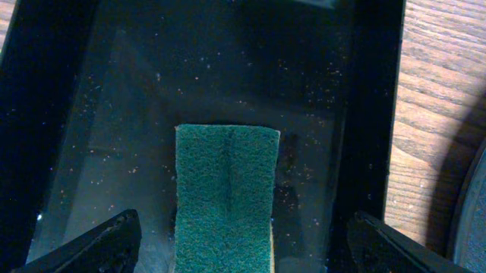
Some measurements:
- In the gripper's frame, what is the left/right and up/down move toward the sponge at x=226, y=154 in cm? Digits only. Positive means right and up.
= (-0.9, +0.4)
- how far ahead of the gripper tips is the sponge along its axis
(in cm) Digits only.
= 4.7
